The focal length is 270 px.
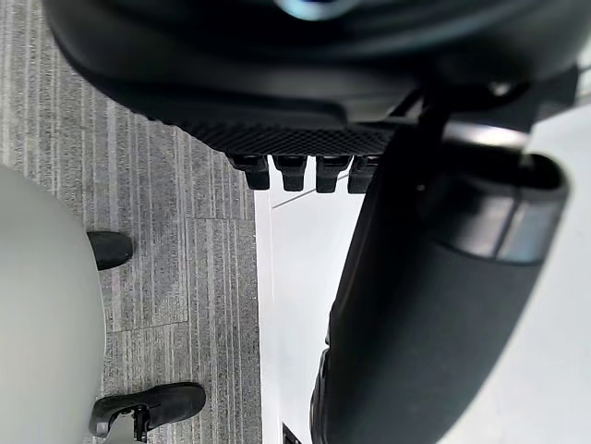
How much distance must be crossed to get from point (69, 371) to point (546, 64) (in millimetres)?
230

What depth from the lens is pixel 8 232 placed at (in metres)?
0.15

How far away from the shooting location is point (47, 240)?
0.546 ft

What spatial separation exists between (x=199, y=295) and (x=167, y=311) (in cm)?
6.3

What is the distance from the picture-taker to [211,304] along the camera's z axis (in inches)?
22.96

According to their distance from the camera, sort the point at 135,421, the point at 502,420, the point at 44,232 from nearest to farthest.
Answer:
the point at 44,232, the point at 502,420, the point at 135,421

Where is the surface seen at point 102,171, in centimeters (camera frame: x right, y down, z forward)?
(-37.5, -11.5, 50.3)

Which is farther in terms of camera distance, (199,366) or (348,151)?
(199,366)

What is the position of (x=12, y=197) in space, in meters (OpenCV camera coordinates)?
(-0.182, -0.023, 0.166)

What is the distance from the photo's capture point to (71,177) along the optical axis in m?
0.48

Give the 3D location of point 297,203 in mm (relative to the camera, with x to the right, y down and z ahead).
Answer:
(-19, -53, 465)

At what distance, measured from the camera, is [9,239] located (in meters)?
0.15

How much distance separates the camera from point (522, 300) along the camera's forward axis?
1.89 inches

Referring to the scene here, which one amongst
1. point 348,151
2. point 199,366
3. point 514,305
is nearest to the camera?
point 514,305

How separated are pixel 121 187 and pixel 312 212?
1.214 feet

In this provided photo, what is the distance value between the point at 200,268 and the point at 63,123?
0.35 m

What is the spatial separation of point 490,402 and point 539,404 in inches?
1.37

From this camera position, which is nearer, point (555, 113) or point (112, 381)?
point (555, 113)

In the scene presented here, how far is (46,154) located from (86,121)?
8.7 cm

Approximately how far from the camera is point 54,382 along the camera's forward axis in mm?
143

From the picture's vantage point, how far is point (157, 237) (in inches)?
21.26

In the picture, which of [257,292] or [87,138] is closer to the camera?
[87,138]

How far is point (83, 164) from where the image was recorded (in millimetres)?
489
